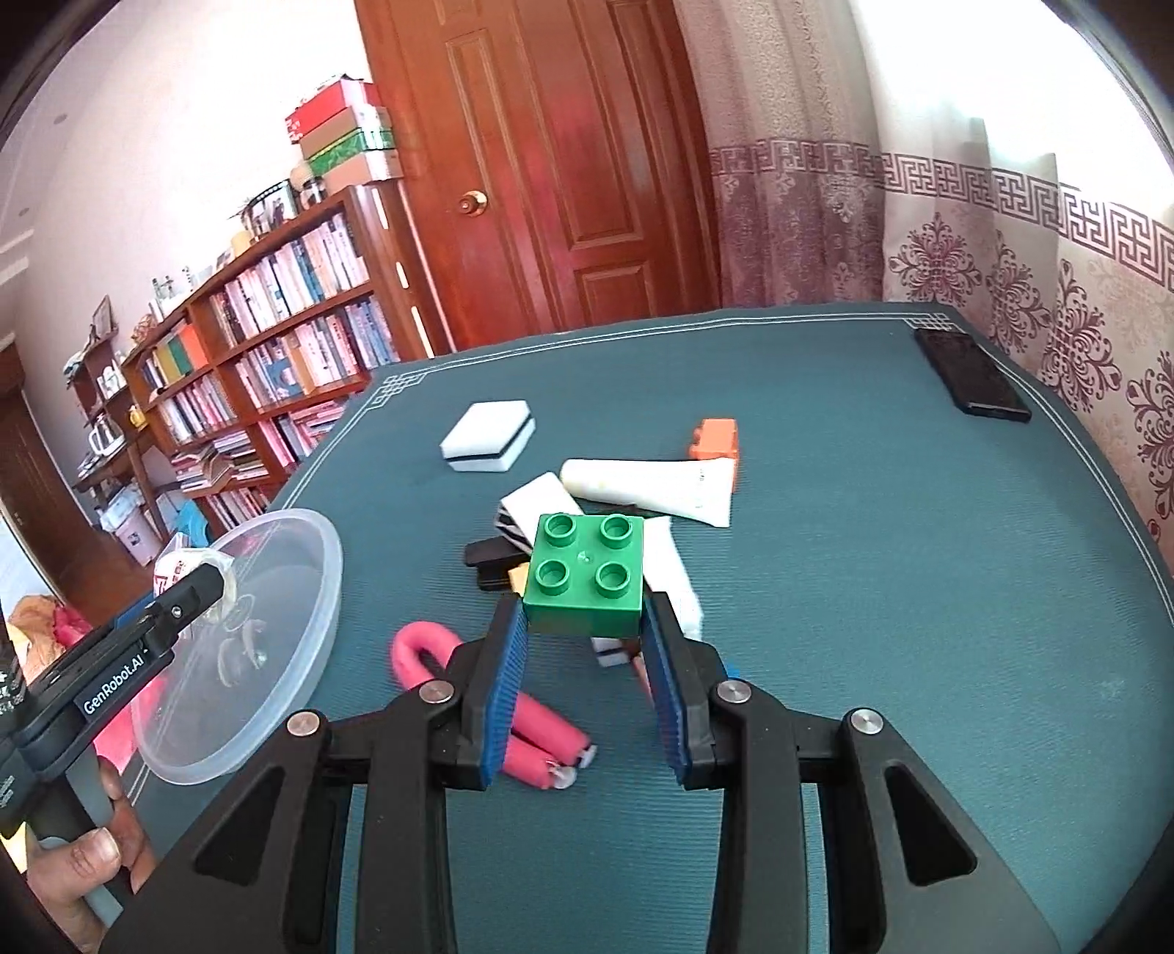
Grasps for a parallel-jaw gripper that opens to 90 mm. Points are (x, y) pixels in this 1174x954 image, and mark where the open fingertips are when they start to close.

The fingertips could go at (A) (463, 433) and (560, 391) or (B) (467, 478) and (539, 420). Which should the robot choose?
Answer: B

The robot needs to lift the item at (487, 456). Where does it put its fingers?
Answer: [[440, 472], [547, 426]]

